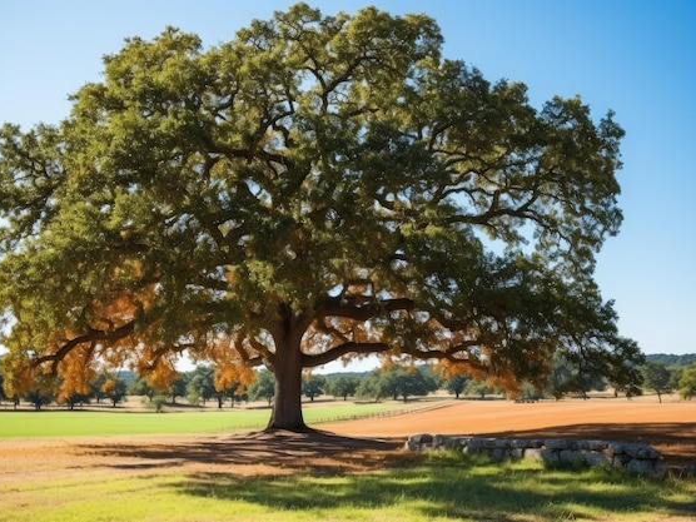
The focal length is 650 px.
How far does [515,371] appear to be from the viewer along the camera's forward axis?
24606 millimetres

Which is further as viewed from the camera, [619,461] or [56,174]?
[56,174]

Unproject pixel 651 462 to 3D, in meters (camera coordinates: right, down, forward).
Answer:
(6.52, 4.33, 14.00)

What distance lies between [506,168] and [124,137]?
1525 centimetres

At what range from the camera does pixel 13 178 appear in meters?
27.2

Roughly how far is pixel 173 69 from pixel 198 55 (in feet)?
12.0

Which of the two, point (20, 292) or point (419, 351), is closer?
point (20, 292)

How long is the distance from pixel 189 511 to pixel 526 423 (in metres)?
28.5

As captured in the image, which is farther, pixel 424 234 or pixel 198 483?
pixel 424 234

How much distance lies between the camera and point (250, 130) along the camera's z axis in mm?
26867

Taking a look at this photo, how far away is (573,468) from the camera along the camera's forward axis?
48.8 ft

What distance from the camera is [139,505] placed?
11368mm

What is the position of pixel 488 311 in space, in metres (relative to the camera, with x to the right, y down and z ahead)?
(5.27, 1.87, 24.35)

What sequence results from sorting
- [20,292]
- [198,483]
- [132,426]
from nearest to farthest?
[198,483] < [20,292] < [132,426]

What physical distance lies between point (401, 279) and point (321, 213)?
3.90 metres

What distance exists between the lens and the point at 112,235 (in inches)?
882

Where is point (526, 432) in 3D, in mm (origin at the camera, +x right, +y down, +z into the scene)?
(7253, 6971, 26483)

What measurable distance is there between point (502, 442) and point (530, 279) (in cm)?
837

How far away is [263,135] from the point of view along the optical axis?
28.8 metres

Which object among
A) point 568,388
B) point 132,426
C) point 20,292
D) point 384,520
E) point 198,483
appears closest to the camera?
point 384,520

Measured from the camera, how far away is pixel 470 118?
25274mm

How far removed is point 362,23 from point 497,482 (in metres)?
19.6

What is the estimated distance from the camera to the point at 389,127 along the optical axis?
951 inches
